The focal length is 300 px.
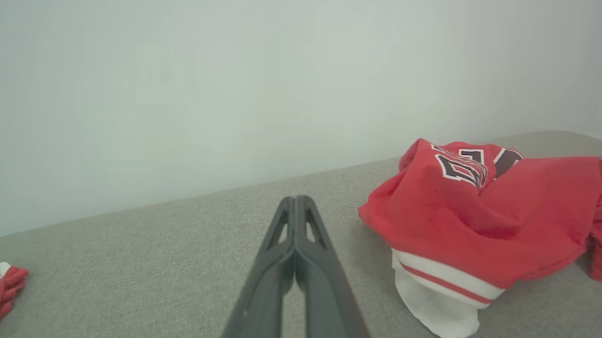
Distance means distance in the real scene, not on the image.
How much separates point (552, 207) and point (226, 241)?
10.93 inches

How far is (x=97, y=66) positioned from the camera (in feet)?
1.38

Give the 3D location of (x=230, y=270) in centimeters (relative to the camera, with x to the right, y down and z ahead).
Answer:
(-6.2, 8.9, 24.6)

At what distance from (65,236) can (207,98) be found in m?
0.28

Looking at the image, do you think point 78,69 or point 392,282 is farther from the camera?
point 78,69

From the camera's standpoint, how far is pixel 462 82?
2.087ft

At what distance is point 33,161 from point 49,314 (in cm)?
33.2

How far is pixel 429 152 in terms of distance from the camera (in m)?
0.23

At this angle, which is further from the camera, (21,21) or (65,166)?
(65,166)

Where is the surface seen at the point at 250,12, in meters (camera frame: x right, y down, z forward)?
(-0.077, -0.239, 0.462)

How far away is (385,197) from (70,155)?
1.581ft

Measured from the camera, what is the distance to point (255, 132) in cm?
53.0

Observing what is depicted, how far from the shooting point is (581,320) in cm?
20.0

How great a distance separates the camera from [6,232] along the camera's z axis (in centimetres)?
44.7

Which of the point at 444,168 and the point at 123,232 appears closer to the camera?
the point at 444,168

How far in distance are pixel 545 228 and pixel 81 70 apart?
1.862 feet

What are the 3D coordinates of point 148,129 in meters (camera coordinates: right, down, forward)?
(-0.249, -0.064, 0.470)

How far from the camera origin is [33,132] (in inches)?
16.46

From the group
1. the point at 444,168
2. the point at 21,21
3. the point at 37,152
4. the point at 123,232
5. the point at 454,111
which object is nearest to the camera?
the point at 444,168

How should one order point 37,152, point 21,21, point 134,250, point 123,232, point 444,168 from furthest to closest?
1. point 37,152
2. point 21,21
3. point 123,232
4. point 134,250
5. point 444,168

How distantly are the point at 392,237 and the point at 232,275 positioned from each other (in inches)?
5.35

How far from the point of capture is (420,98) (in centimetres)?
61.7

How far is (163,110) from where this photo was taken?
0.47m
